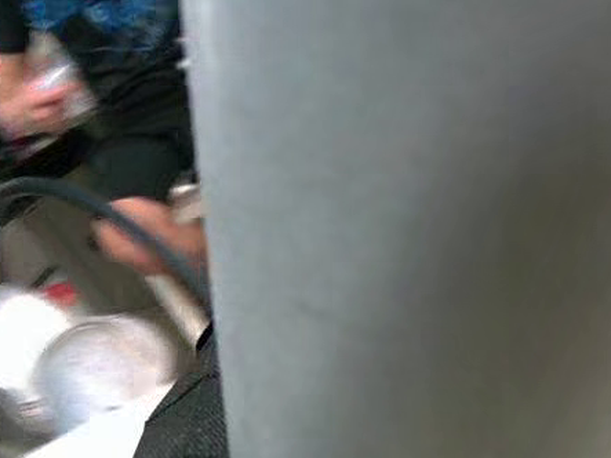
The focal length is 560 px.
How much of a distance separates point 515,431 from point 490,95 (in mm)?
30

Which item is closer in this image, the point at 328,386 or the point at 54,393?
the point at 328,386

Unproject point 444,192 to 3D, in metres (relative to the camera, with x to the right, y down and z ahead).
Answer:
(0.011, -0.003, 0.041)

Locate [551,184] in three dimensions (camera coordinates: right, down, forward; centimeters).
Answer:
(1.8, -0.3, 4.0)

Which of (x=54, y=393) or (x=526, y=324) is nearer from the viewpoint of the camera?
(x=526, y=324)

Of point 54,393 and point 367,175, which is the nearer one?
point 367,175

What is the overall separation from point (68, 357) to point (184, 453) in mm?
187

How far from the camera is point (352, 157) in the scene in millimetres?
43

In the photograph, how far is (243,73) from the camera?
0.154 feet

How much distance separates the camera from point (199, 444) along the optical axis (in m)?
0.07

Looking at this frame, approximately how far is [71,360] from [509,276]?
0.733 ft

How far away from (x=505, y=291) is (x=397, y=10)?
0.02 m

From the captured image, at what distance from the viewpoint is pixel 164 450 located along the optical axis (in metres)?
0.07

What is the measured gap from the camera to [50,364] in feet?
0.76

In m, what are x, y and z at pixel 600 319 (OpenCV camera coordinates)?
(0.024, 0.007, 0.044)

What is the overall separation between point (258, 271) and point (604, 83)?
0.106 ft

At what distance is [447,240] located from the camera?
0.140 ft

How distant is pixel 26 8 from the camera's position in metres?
1.09

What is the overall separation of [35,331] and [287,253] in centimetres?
22.7

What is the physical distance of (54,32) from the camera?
1117 millimetres

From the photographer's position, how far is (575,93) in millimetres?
38
